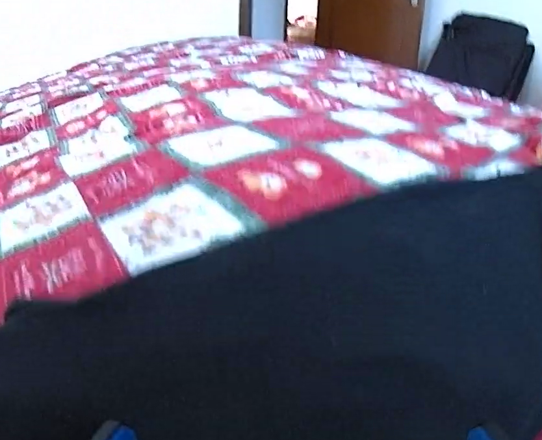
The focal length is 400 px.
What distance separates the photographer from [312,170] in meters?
0.306

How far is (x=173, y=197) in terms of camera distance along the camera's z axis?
27.8 centimetres

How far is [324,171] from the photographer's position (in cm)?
30.4

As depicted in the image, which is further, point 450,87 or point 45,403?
point 450,87

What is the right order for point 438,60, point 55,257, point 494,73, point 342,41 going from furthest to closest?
point 342,41 → point 438,60 → point 494,73 → point 55,257

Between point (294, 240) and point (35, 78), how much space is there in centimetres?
231.3

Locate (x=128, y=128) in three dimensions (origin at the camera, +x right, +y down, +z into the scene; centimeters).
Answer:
(-16.5, -11.3, 43.9)

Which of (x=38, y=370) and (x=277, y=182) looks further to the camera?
(x=277, y=182)

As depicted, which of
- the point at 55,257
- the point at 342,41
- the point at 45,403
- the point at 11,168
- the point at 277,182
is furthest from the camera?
the point at 342,41

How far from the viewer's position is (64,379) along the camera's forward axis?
0.414 feet

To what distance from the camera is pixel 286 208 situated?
25.6 cm

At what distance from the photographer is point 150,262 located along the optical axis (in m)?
0.213

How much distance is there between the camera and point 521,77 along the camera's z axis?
177.5cm

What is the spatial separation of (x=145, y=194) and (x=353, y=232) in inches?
6.24

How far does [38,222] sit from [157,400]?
203 mm

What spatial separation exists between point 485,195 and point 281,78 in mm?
474

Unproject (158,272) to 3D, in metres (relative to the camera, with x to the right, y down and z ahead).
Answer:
(-0.051, 0.022, 0.175)

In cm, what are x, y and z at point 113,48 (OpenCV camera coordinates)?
(-92.1, -105.9, 207.8)

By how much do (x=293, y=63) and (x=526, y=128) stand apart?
52.1 centimetres

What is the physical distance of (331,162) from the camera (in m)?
0.323

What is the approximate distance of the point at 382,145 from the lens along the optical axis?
37.2 centimetres

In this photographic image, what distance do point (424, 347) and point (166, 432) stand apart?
0.353 feet

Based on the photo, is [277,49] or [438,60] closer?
[277,49]
